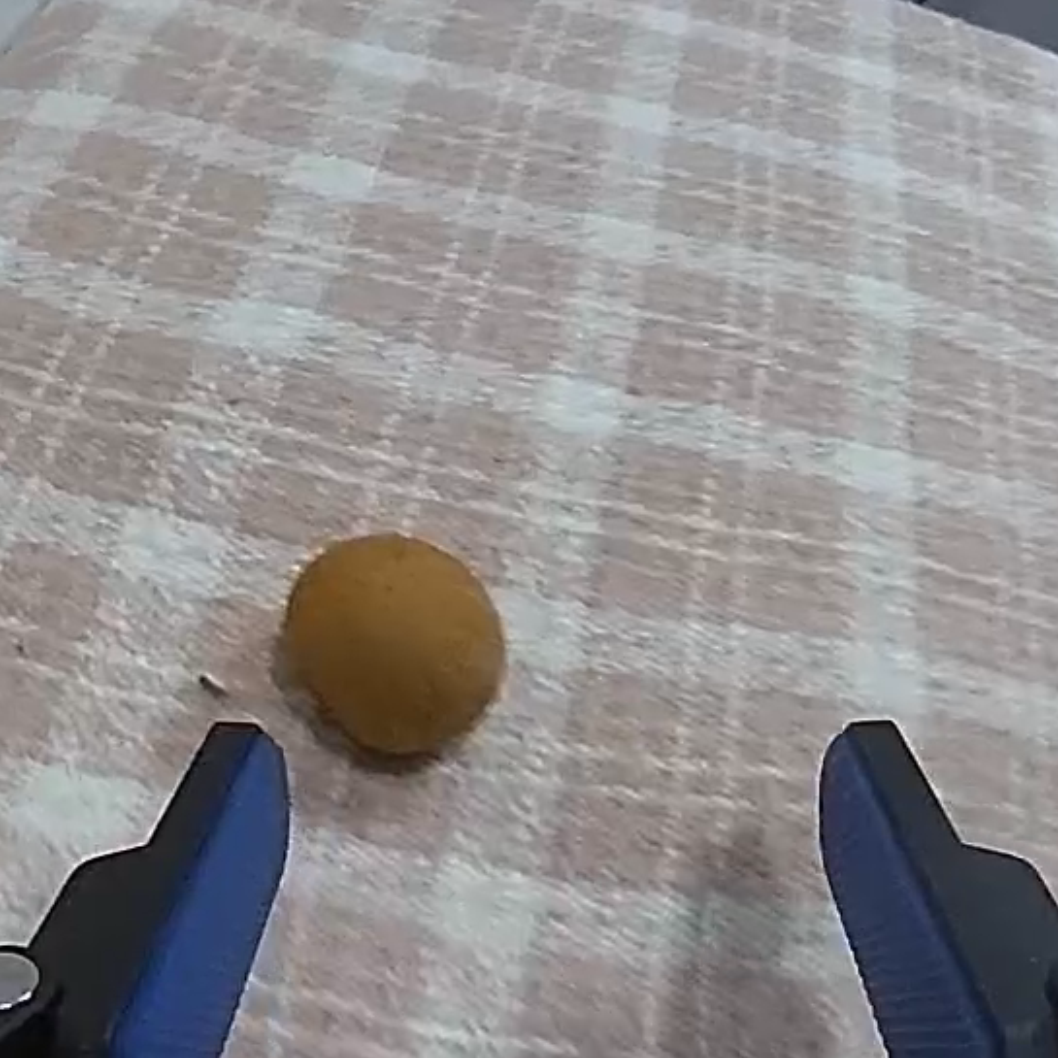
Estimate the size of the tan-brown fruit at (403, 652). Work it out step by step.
True span ≈ 2.7 cm
Edge pixels: (310, 559), (476, 726)
Span in the image = √((476 − 310)² + (726 − 559)²) = 235 px
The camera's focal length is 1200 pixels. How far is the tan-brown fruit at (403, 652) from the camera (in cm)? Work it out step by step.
Depth = focal length × true span ÷ span in the image = 1200 × 2.7 ÷ 235 = 13.8 cm
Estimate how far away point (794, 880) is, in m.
0.142
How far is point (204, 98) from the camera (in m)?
0.207
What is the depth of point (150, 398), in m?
0.166
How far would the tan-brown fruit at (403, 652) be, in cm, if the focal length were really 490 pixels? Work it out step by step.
Depth = focal length × true span ÷ span in the image = 490 × 2.7 ÷ 235 = 5.6 cm
